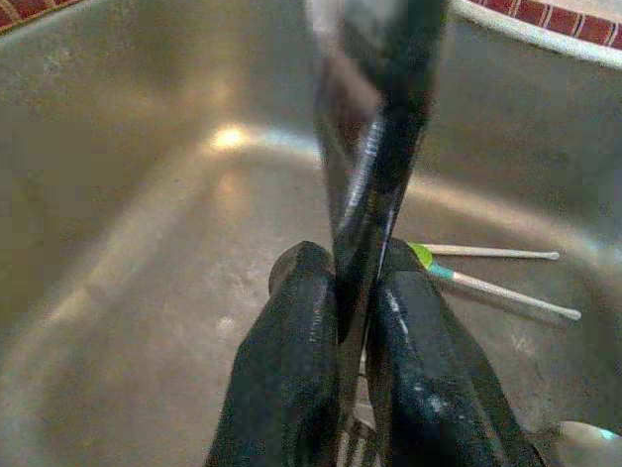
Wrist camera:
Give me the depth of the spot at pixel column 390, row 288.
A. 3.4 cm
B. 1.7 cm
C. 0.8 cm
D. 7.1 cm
D
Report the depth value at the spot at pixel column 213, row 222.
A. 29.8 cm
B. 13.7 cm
A
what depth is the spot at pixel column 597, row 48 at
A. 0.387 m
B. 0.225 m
B
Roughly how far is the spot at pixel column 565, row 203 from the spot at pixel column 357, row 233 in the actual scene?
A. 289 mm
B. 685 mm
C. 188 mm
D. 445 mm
A
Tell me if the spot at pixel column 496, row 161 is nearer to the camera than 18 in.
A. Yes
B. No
A
